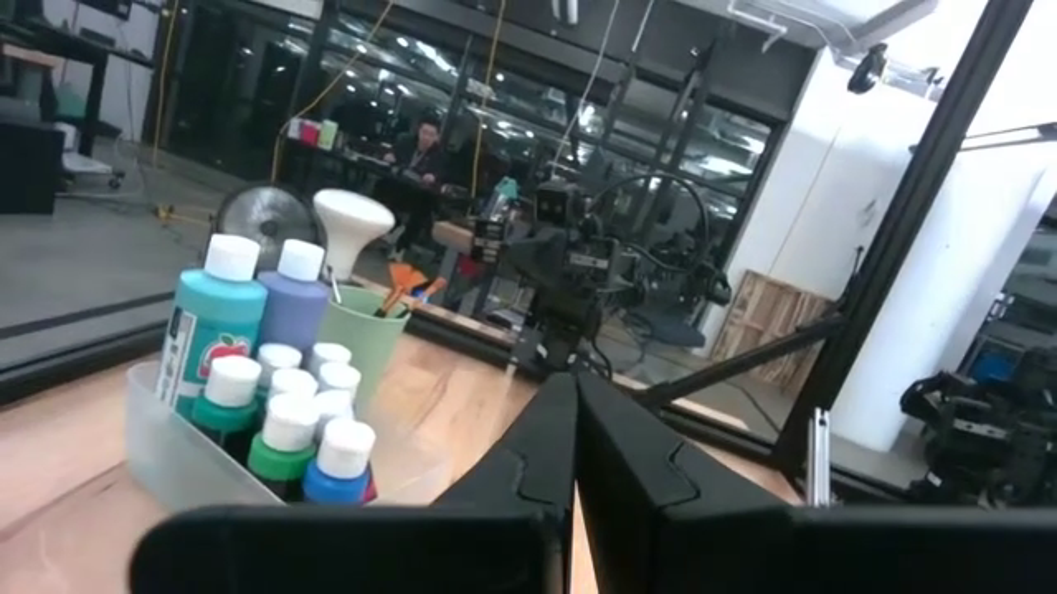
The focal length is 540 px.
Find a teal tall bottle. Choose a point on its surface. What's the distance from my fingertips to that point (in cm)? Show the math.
Where the fingertips would meet: at (581, 395), depth ≈ 11.0 cm
Teal tall bottle: at (218, 312), depth ≈ 31.5 cm
Forward = object depth − fingertip depth = 31.5 − 11.0 = 20.5 cm
Right of the fingertips ≈ -19.6 cm
Down from the fingertips ≈ -1.3 cm
Distance = √(forward² + right² + down²) = √(20.5² + (-19.6)² + (-1.3)²) = 28.4 cm
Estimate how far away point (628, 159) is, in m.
4.337
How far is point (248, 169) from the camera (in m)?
4.456
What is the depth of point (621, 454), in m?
0.072
